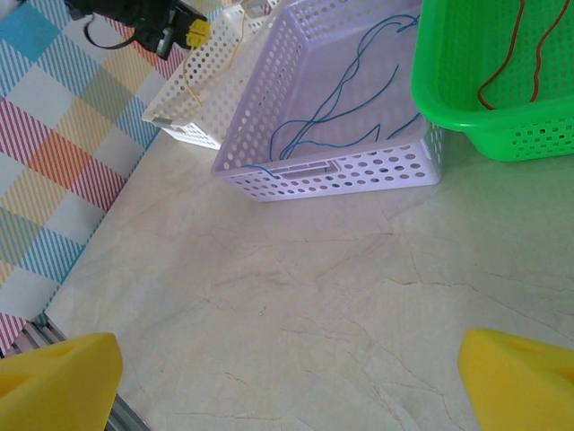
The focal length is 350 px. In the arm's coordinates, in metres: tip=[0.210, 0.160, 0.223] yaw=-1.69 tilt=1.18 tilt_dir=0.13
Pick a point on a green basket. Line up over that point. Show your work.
Green basket: pixel (465, 35)
Going straight down, the gripper lands at: (454, 429)
Gap right in the image ≈ 0.117 m
Gap up in the image ≈ 0.333 m
Image right, in the arm's axes = (cos(yaw), sin(yaw)) = (cos(-1.69), sin(-1.69)) = (-0.119, -0.993)
Image up, in the arm's axes = (-sin(yaw), cos(yaw)) = (0.993, -0.119)
Move = gap right · image right + gap up · image up = 0.117 · (-0.119, -0.993) + 0.333 · (0.993, -0.119) = (0.317, -0.156) m
New position = tip + move = (0.210, 0.160) + (0.317, -0.156) = (0.527, 0.004) m
Length of the move = √(0.317² + (-0.156)²) = 0.353 m
Already lined up (within 0.02 m)? 0.353 ≥ 0.02, so no
